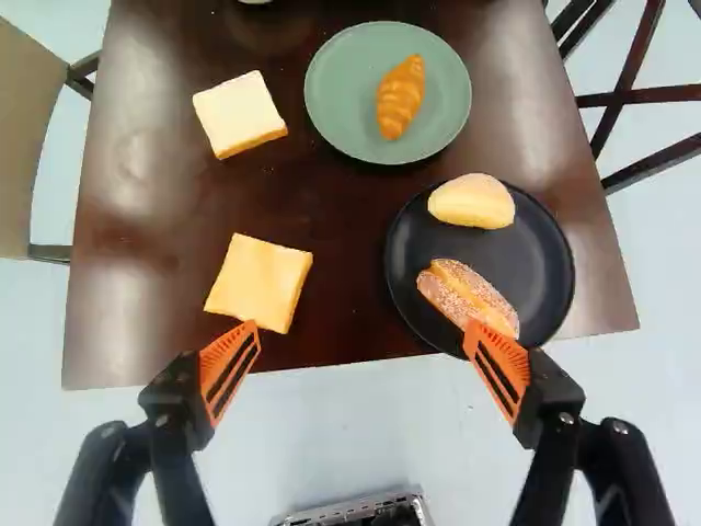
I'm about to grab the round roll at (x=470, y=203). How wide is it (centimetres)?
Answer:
Around 6.6 centimetres.
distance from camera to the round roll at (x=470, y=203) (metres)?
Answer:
Around 0.323 metres.
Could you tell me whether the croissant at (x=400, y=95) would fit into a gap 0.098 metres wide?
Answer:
Yes.
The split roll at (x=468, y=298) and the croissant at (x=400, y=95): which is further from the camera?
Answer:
The croissant.
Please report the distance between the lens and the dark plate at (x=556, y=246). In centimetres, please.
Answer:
Around 36.3 centimetres.
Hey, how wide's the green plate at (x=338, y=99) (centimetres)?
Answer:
Around 25.9 centimetres.
